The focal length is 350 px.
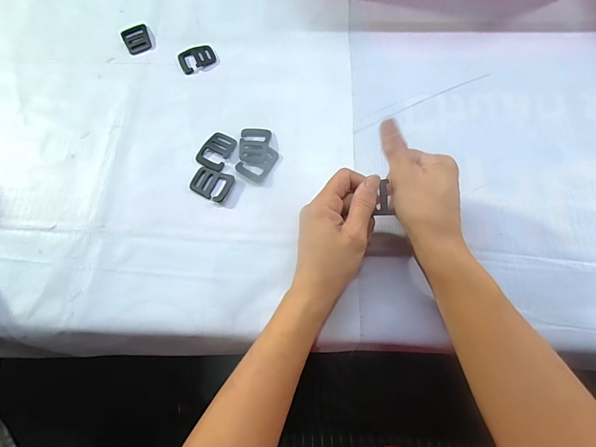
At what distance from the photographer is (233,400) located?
0.263 m

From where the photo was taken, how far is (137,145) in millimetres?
396

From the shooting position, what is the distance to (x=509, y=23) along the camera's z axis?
43.8 centimetres

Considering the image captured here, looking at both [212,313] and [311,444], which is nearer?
[212,313]

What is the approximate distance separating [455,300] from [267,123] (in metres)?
0.264

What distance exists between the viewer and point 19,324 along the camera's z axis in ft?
1.106

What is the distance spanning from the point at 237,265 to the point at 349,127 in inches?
7.62

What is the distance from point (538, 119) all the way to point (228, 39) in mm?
371

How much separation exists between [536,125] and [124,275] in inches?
18.02

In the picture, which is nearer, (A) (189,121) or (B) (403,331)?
(B) (403,331)

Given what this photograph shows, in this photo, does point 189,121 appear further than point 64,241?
Yes

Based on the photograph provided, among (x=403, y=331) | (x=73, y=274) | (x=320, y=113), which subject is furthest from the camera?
(x=320, y=113)

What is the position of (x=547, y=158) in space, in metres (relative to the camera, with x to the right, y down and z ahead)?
(0.262, -0.068, 0.373)

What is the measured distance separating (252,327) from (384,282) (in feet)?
0.432

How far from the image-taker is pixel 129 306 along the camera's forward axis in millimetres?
341

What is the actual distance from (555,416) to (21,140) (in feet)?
1.856

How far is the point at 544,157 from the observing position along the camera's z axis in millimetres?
373

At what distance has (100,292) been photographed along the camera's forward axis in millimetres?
347

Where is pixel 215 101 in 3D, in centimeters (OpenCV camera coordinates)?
(-9.6, -14.3, 41.4)

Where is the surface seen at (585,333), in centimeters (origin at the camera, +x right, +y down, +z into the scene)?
(25.1, 9.6, 30.9)

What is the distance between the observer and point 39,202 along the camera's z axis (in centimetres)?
37.8

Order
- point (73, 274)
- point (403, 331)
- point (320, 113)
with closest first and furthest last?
point (403, 331) < point (73, 274) < point (320, 113)

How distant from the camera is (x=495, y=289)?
0.271m
